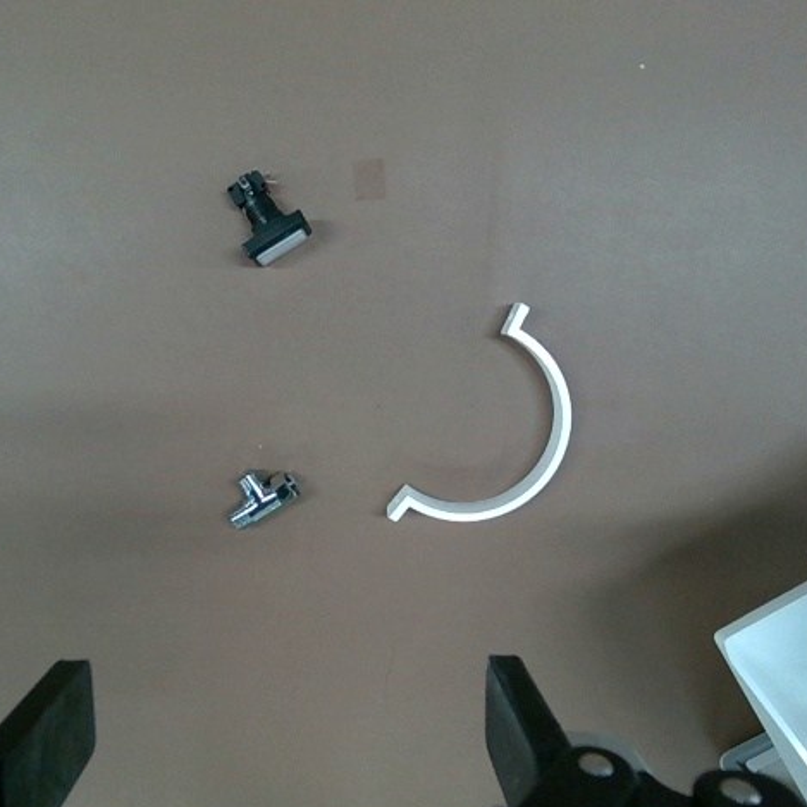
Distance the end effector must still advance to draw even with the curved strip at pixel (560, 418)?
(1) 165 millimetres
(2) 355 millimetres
(2)
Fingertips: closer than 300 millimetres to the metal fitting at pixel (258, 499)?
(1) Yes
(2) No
(2)
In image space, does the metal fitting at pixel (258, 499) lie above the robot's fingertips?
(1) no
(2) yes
(2)
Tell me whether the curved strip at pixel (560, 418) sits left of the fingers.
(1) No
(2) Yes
(1)
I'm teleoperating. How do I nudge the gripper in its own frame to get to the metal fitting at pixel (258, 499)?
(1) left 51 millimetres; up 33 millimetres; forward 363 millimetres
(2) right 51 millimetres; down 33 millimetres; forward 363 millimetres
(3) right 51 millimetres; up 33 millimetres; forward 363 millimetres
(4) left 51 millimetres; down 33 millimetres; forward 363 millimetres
(4)
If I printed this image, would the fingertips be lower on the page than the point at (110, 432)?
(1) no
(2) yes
(2)
